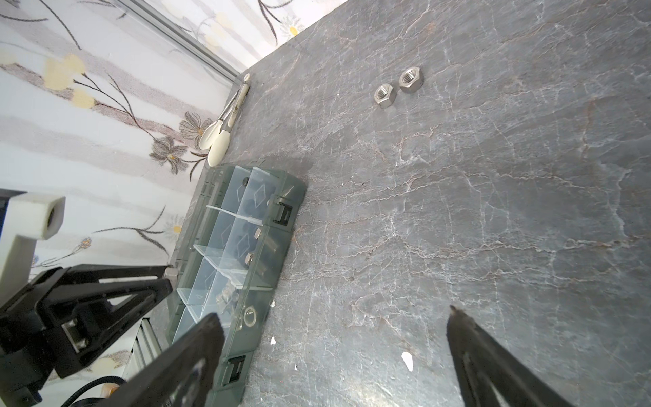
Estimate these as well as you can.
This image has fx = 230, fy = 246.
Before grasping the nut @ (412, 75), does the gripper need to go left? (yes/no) No.
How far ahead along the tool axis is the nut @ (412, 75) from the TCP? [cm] Approx. 22.7 cm.
